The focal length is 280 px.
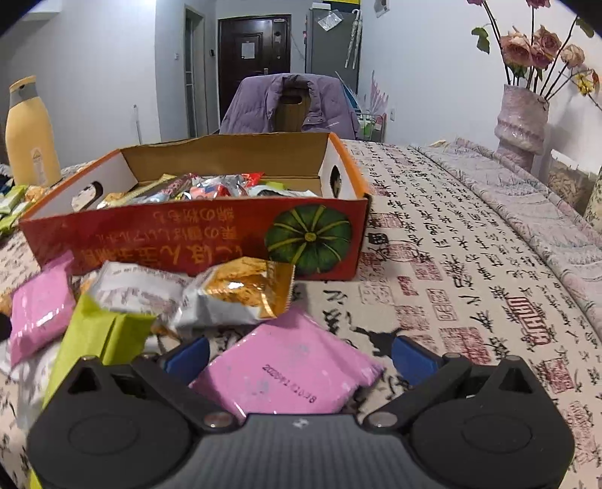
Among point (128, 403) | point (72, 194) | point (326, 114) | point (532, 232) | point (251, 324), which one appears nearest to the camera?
point (128, 403)

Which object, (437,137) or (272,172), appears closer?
(272,172)

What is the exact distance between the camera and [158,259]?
196mm

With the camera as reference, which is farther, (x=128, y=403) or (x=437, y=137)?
(x=437, y=137)

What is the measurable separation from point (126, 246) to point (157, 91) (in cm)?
280.4

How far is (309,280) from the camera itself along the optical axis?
0.698 feet

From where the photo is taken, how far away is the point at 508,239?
0.283 m

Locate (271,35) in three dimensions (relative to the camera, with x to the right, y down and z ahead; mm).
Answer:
(-489, -3757, 3234)

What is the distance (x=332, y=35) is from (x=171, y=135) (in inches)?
79.09

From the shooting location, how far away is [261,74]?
3.656m

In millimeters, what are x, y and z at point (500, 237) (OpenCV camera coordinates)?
(248, -43, 284)

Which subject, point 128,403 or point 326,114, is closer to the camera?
point 128,403

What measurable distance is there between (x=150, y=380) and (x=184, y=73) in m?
3.718

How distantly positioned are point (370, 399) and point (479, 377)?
7.7 cm

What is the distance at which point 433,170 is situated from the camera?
1.530 feet

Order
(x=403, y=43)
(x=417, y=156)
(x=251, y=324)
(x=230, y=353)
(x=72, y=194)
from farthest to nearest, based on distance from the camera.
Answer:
(x=403, y=43) → (x=417, y=156) → (x=72, y=194) → (x=251, y=324) → (x=230, y=353)

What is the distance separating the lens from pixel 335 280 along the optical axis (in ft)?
0.701

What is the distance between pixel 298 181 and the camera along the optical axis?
373 millimetres

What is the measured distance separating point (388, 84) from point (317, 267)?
6.626 feet

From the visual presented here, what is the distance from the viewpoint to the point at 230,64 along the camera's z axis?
349.6 cm

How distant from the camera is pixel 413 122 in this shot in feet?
4.286

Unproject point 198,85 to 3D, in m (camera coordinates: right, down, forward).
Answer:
(-1.416, -2.554, 3.020)

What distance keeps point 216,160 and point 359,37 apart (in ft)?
9.568
